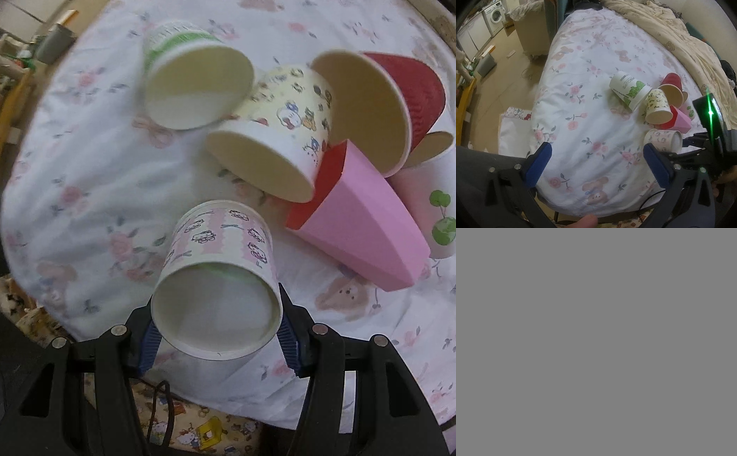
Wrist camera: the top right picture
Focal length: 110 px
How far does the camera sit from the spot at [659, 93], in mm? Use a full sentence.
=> The spot at [659, 93] is at a depth of 229 mm.
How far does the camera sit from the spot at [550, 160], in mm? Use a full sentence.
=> The spot at [550, 160] is at a depth of 156 mm.
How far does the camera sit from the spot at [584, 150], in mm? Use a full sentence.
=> The spot at [584, 150] is at a depth of 188 mm.
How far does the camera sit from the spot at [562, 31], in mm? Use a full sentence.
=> The spot at [562, 31] is at a depth of 313 mm.
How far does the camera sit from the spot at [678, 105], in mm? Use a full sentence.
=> The spot at [678, 105] is at a depth of 231 mm.
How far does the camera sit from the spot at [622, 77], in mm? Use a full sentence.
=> The spot at [622, 77] is at a depth of 220 mm.
